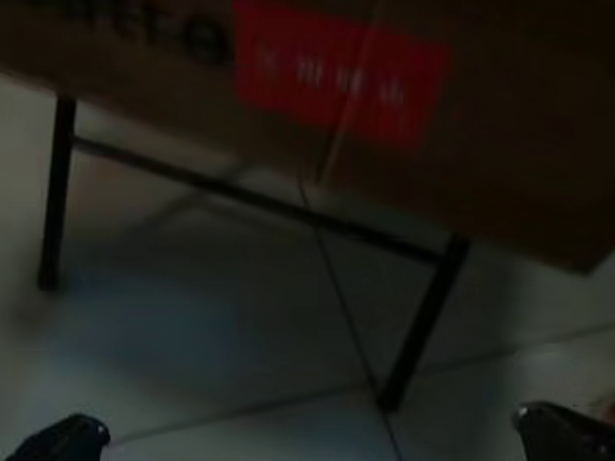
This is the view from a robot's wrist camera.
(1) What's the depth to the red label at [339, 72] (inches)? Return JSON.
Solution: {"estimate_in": 13.7}
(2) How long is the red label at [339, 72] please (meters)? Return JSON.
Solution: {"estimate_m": 0.102}
